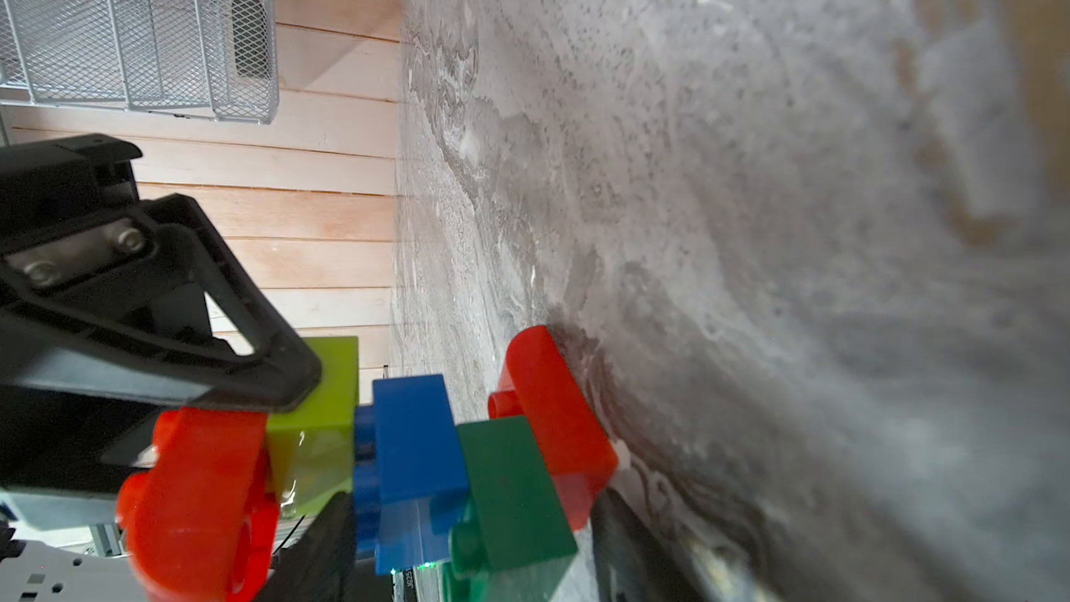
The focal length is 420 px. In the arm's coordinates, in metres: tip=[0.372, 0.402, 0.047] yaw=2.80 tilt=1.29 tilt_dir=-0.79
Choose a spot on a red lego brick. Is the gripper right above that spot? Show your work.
Red lego brick: pixel (538, 389)
Going straight down, the gripper lands at: (481, 515)
Error right in the image: about -0.015 m (measured parallel to the ground, though from here the point appears right of the landing spot)
Error up in the image: about 0.021 m
Image right, in the arm's axes = (cos(yaw), sin(yaw)) = (cos(2.80), sin(2.80)) = (-0.942, 0.335)
Image up, in the arm's axes = (-sin(yaw), cos(yaw)) = (-0.335, -0.942)
Move = error right * image right + error up * image up = -0.015 * (-0.942, 0.335) + 0.021 * (-0.335, -0.942) = (0.007, -0.025) m
Goal = tip + move = (0.372, 0.402) + (0.007, -0.025) = (0.379, 0.377) m
Length of the move = sqrt(0.007^2 + (-0.025)^2) = 0.026 m
Lined up (within 0.02 m)? 0.026 >= 0.02, so no
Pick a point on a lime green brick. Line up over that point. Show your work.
Lime green brick: pixel (308, 436)
Going straight down, the gripper lands at: (481, 515)
Error right in the image: about -0.011 m
Error up in the image: about 0.017 m
Image right, in the arm's axes = (cos(yaw), sin(yaw)) = (cos(2.80), sin(2.80)) = (-0.942, 0.335)
Image up, in the arm's axes = (-sin(yaw), cos(yaw)) = (-0.335, -0.942)
Move = error right * image right + error up * image up = -0.011 * (-0.942, 0.335) + 0.017 * (-0.335, -0.942) = (0.005, -0.020) m
Goal = tip + move = (0.372, 0.402) + (0.005, -0.020) = (0.377, 0.382) m
Length of the move = sqrt(0.005^2 + (-0.020)^2) = 0.021 m
Already lined up (within 0.02 m)? 0.021 >= 0.02, so no
